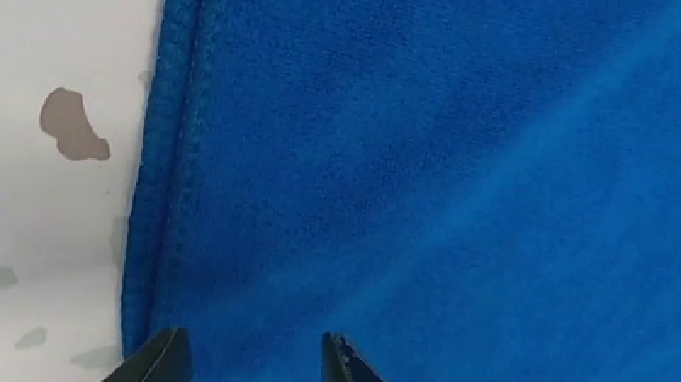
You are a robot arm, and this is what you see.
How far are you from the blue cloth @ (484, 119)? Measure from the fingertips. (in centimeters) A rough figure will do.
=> 9 cm in a straight line.
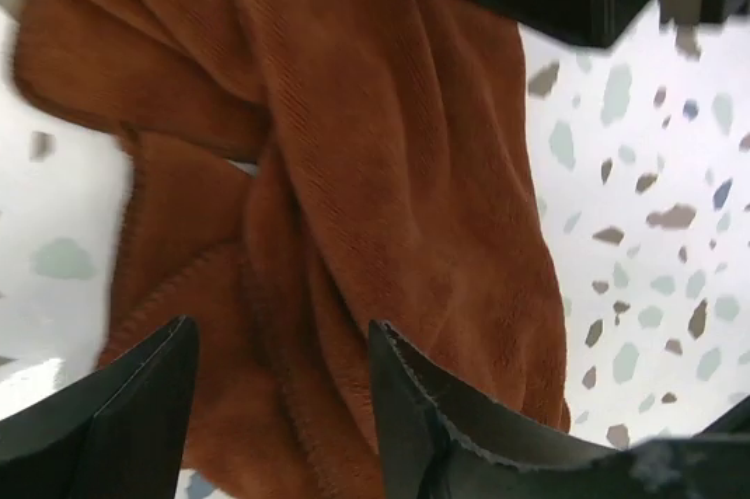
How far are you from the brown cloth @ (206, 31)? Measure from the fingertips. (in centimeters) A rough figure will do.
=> 9 cm in a straight line.
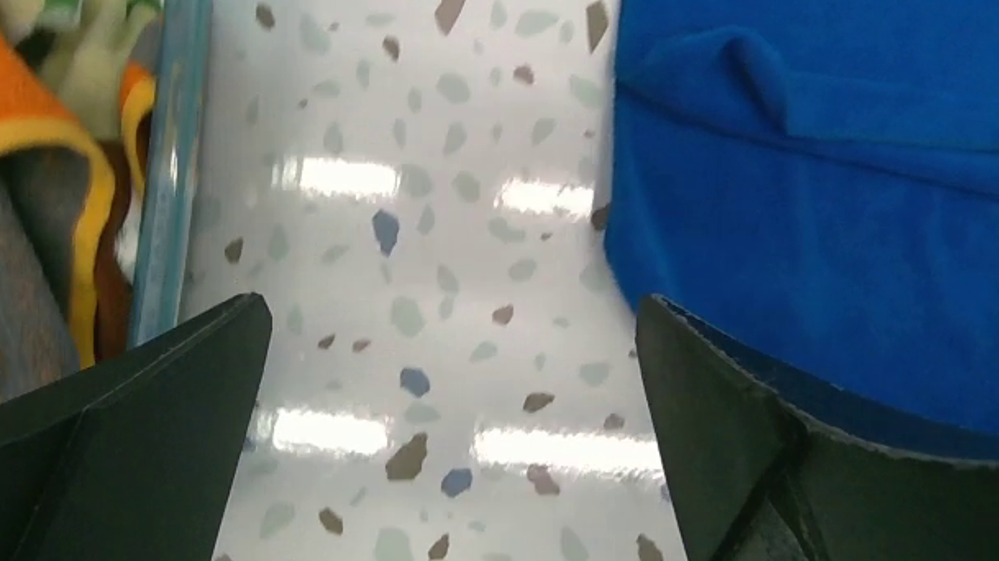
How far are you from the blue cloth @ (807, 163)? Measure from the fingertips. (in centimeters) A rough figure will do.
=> 24 cm in a straight line.
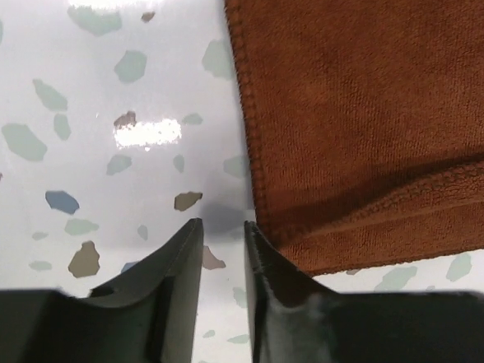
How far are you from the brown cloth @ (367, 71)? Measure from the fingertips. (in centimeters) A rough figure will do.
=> 9 cm in a straight line.
